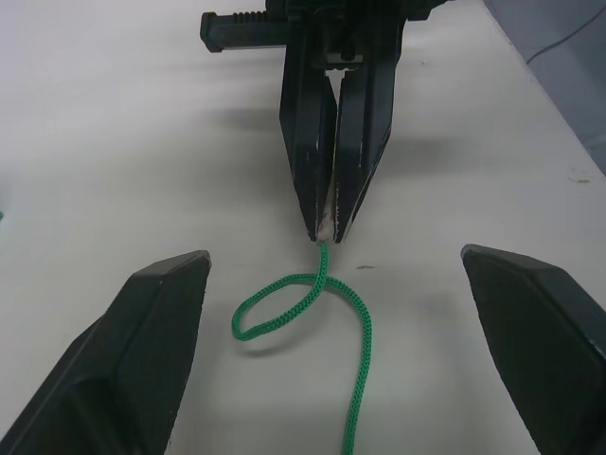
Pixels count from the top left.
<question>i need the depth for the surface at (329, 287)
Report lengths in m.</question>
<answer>About 0.131 meters.</answer>
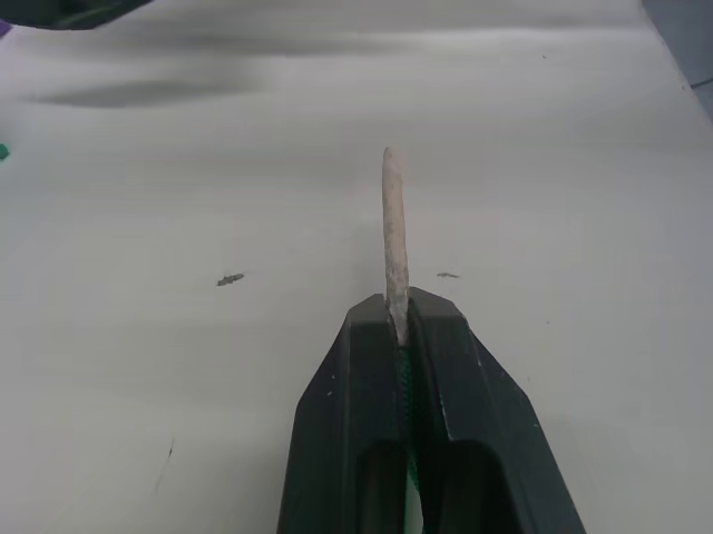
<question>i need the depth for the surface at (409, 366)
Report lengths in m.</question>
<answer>About 0.077 meters.</answer>
